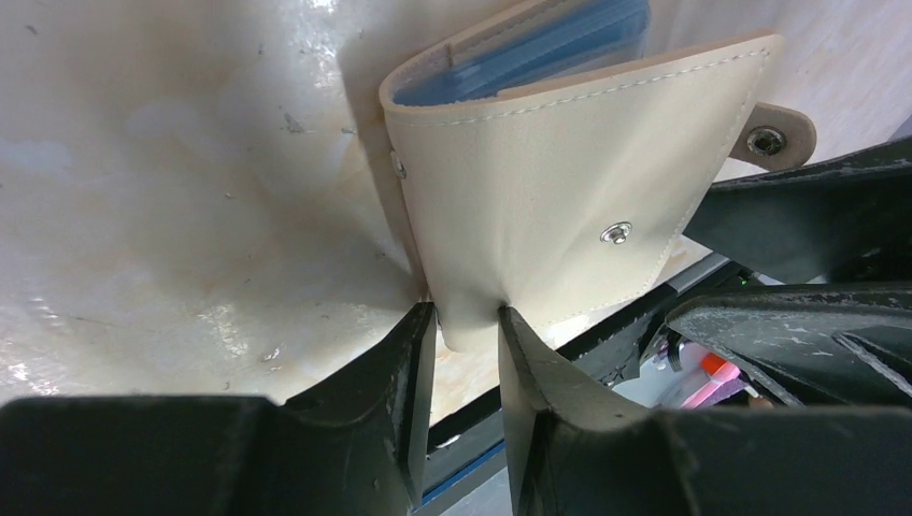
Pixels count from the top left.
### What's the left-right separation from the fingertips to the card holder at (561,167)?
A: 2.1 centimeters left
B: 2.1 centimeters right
B

